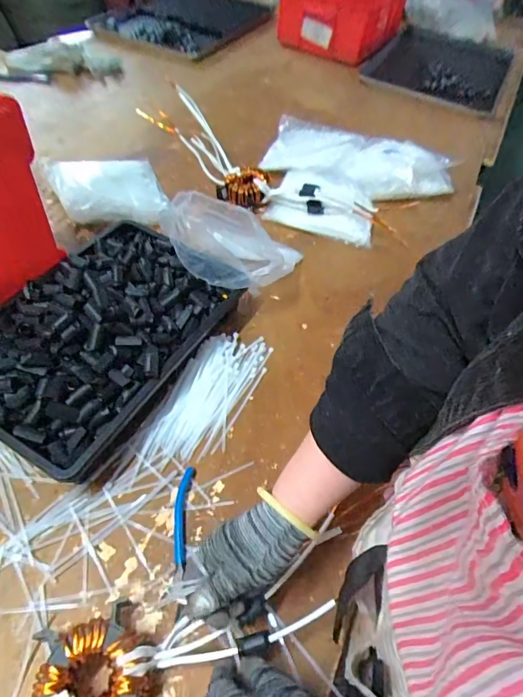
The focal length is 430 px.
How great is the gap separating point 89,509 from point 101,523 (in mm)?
22

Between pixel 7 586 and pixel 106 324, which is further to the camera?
pixel 106 324

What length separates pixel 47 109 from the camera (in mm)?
908

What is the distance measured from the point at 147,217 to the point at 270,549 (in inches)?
23.24

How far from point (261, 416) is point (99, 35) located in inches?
46.01

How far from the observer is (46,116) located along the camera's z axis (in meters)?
0.890

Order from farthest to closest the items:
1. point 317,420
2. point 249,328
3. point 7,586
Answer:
point 249,328, point 7,586, point 317,420

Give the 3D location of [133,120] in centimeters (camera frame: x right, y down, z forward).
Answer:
(-29.0, -51.7, 96.7)

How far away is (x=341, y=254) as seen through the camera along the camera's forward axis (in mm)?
785

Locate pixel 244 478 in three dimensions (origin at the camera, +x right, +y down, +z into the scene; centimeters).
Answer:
(-2.0, 15.7, 51.4)

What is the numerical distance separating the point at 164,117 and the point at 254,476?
2.525 ft

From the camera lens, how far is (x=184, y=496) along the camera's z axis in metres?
0.490

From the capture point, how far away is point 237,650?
1.223ft

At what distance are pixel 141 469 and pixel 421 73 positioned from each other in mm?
1510

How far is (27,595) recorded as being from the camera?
417mm

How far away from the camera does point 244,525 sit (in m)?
0.361

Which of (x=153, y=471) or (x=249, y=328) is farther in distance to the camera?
(x=249, y=328)

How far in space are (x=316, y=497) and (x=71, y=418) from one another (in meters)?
0.285

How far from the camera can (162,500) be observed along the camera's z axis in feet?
1.589

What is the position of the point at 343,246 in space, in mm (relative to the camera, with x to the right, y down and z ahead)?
(152, -191, 796)

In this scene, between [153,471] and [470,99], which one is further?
[470,99]

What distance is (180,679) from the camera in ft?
1.286

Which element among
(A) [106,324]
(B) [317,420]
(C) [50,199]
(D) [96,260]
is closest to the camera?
(B) [317,420]
